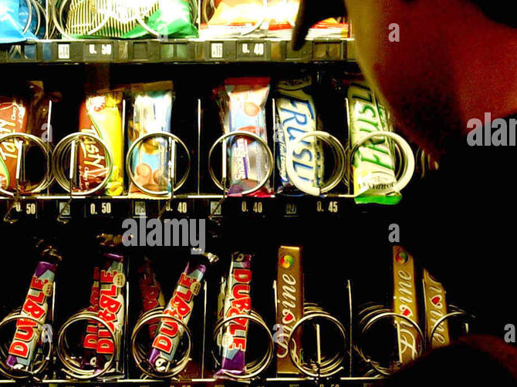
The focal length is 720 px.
Would you mind estimating how wide the gold candy bar wrapper at x=287, y=305 is, in cm? A rough figure will do.
Answer: 3
i need the depth for the plastic snack packaging at x=248, y=4
Measure in cm. A rough figure will do.
Answer: 77
Please estimate the real-world length of the purple candy bar wrapper at x=234, y=309, taking its longest visible dimension. Measure in cm. A rough figure will do.
Answer: 13
I want to know how far the gold candy bar wrapper at x=287, y=305 is from the camera. Measure in cm. A rough figure will do.
Answer: 77
Along whichever side is longest, how long is the gold candy bar wrapper at x=287, y=305, in cm? A rough figure will do.
Answer: 14
